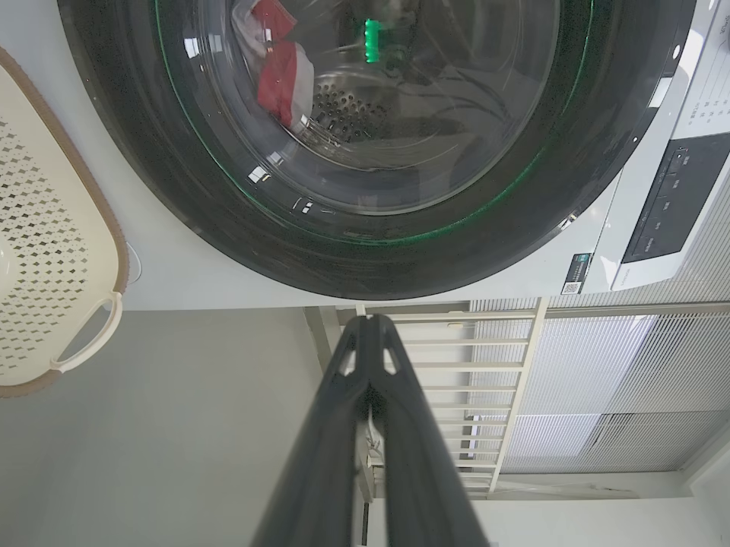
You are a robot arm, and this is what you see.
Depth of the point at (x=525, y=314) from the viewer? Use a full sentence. From the viewpoint of this photo, the point at (x=525, y=314) is 168.1cm away.
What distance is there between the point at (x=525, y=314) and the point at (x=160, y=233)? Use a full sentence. The straight-line distance between the point at (x=525, y=314) and the point at (x=160, y=233) is 158.9cm.
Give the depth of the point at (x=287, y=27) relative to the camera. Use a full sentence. Seen from the camera, the point at (x=287, y=27) lies at a depth of 40.7cm.
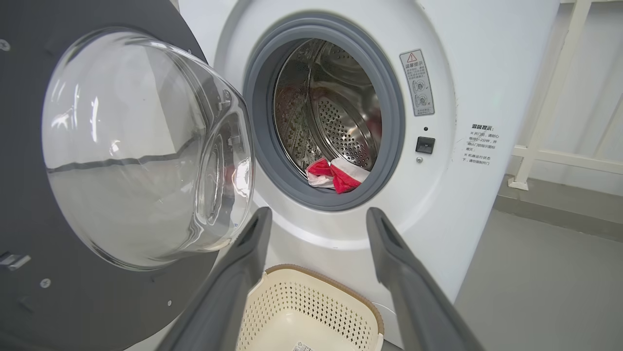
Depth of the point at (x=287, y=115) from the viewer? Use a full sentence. From the viewpoint of this photo, the point at (x=287, y=115) is 75.9cm away.
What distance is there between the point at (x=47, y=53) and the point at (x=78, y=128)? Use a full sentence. The straight-line distance between the point at (x=47, y=53) and the point at (x=78, y=128) is 6.2cm.
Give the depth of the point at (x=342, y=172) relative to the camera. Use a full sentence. Seen from the camera, the point at (x=342, y=172) lies at a depth of 51.3cm.
